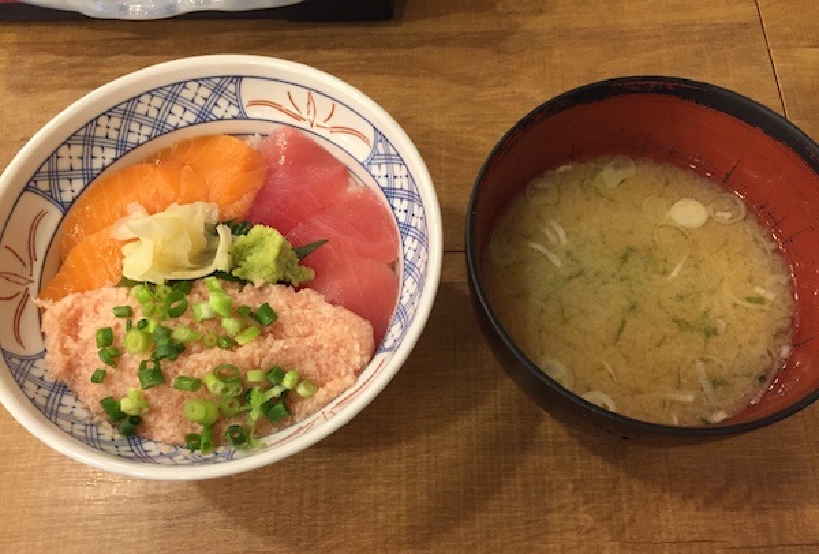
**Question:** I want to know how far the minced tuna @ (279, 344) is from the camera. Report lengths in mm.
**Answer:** 334 mm

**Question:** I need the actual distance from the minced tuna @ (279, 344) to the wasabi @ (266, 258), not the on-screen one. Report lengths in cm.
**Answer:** 3.1 cm

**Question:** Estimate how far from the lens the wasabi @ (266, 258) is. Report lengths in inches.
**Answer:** 13.6 in

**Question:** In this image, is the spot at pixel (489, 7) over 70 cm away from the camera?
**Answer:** No

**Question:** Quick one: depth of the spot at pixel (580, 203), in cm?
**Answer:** 36.8 cm

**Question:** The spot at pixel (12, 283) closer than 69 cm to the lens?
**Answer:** Yes

